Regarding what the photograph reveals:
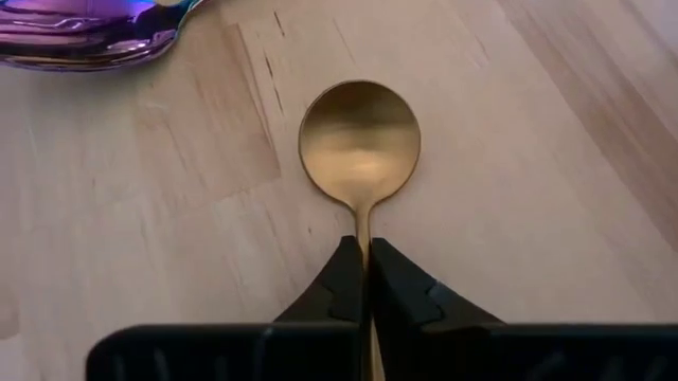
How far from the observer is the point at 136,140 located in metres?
0.131

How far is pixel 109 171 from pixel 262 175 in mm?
57

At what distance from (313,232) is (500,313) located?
0.226 feet

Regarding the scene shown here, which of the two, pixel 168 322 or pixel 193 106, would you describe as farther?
pixel 193 106

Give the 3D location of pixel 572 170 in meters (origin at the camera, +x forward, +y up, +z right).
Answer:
(0.129, 0.008, 0.089)

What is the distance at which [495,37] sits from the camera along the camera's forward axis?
0.144 meters

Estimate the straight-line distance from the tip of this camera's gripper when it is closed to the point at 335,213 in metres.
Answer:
0.021

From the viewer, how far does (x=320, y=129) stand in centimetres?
12.1

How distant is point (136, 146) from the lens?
13.1 cm

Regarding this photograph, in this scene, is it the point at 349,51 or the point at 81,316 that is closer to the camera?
the point at 81,316

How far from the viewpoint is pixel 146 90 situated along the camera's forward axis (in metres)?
0.137

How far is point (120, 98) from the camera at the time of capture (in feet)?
0.446

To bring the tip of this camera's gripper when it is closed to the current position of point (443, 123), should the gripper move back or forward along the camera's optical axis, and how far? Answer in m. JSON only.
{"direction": "forward", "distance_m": 0.024}

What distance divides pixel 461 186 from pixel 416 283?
0.063 meters

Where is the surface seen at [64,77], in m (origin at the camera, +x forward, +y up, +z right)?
(0.138, 0.046, -0.111)

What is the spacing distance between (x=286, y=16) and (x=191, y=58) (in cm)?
4.4

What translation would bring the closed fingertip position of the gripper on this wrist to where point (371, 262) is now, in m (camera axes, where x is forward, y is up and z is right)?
(-0.015, -0.001, -0.001)

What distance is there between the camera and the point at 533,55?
141mm

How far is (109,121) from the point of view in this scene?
133 mm

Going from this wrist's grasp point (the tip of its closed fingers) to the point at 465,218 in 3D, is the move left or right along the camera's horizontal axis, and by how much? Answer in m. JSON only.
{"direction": "right", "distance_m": 0.036}

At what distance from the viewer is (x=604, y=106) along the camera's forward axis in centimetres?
13.6

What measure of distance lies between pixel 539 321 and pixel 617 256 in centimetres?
3.8

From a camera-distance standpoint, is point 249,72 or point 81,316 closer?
point 81,316

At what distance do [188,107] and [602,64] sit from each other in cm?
16.8

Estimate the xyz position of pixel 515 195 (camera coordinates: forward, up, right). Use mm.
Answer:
(126, -1, 66)
